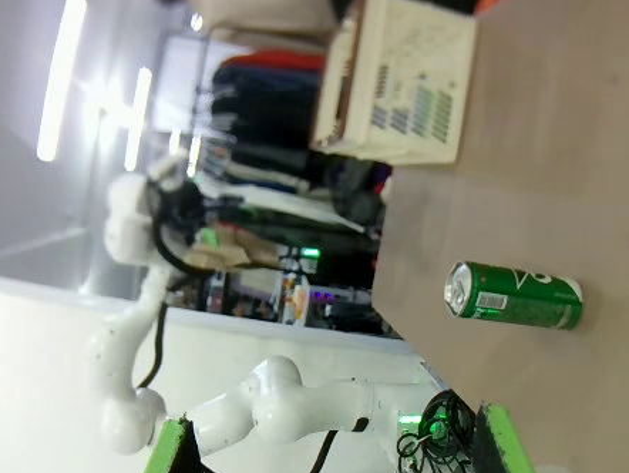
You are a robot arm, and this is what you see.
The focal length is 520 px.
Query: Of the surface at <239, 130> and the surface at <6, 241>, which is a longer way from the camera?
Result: surface at <6, 241>
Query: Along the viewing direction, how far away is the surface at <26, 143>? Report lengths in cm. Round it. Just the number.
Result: 272
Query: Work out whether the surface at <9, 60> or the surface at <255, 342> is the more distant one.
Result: surface at <9, 60>
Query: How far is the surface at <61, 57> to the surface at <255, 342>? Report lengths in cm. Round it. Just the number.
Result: 232
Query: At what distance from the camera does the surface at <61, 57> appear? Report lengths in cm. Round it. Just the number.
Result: 289
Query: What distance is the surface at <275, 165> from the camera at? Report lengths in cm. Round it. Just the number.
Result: 210
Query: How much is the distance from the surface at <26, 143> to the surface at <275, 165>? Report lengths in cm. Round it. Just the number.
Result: 170
